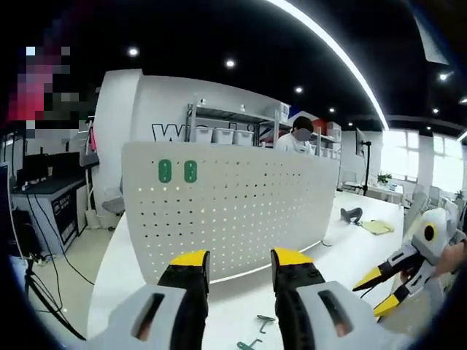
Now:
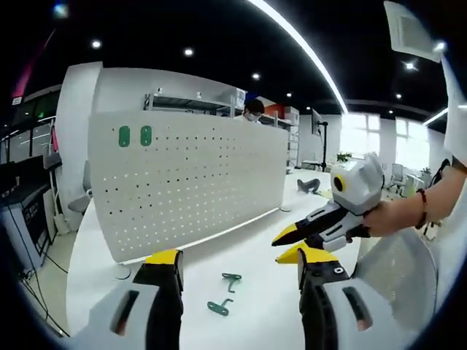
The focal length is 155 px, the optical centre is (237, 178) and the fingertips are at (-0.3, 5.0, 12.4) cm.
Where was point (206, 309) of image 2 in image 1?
[233, 347]
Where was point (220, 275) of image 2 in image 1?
[254, 316]
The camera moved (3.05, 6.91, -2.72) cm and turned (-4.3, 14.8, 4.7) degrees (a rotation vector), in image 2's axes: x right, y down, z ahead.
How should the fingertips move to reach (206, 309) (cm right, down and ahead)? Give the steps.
Same point in image 1: (233, 347)
Lens distortion: too large to triangulate
Estimated depth ~ 21.0 cm
Right of the camera ~ -6.0 cm
Down from the camera ~ 24.9 cm
Offset = (right, down, depth) - fingertips = (-6.0, 24.9, 21.0) - (-0.3, 5.0, 12.4) = (-5.7, 19.9, 8.6) cm
Between the fingers? no
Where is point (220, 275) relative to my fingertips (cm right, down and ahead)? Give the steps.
Same point in image 1: (254, 316)
Lens distortion: too large to triangulate
Estimated depth ~ 31.0 cm
Right of the camera ~ -3.9 cm
Down from the camera ~ 22.7 cm
Offset = (right, down, depth) - fingertips = (-3.9, 22.7, 31.0) - (-0.3, 5.0, 12.4) = (-3.6, 17.7, 18.6) cm
Between the fingers? no
